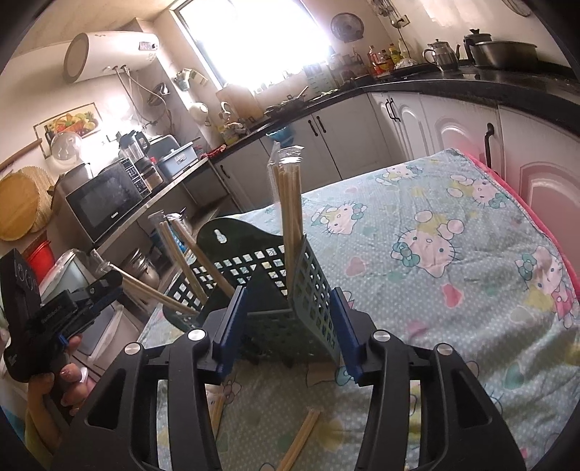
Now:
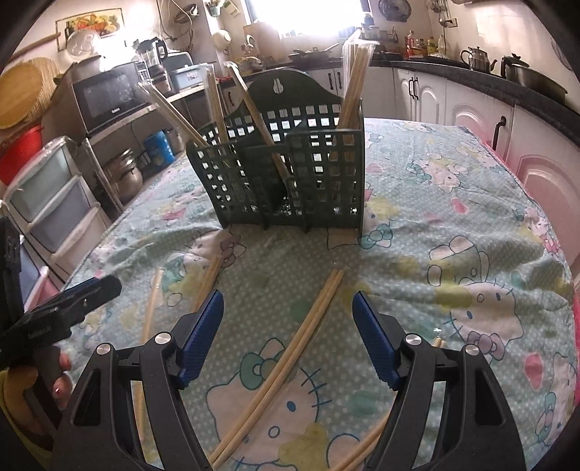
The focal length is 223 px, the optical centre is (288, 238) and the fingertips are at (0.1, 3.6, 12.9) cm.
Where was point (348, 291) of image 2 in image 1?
[324, 428]
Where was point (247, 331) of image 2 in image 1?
[248, 457]
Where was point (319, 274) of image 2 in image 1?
[300, 411]
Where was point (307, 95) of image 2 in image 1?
[249, 244]
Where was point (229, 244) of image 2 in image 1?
[228, 381]
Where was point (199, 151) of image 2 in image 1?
[174, 311]
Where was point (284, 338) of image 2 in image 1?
[274, 463]
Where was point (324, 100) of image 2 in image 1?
[267, 243]
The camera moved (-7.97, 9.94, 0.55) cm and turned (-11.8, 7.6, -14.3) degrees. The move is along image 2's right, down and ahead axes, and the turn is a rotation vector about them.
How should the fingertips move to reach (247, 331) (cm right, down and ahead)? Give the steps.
Match in image 1: (248, 457)
Lens distortion: too large to triangulate
Depth by eye ≈ 16.7 cm
Right of the camera ≈ -3.3 cm
Down from the camera ≈ 7.5 cm
From the fingertips = (right, down, depth) − fingertips = (-3.3, 7.5, 16.7) − (0.1, 3.6, 12.9) = (-3.4, 3.9, 3.8) cm
Is that point where the fingertips would close? no
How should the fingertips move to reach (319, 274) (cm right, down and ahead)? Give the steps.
Match in image 1: (300, 411)
Lens distortion: too large to triangulate
Depth by eye ≈ 19.5 cm
Right of the camera = (x − centre x) × depth ÷ focal length = (319 − 288) × 19.5 ÷ 223 = 2.7 cm
Down from the camera = (y − centre y) × depth ÷ focal length = (274 − 238) × 19.5 ÷ 223 = 3.1 cm
From the fingertips = (right, down, depth) − fingertips = (2.7, 3.1, 19.5) − (0.1, 3.6, 12.9) = (2.6, -0.5, 6.6) cm
Is that point where the fingertips would close? no
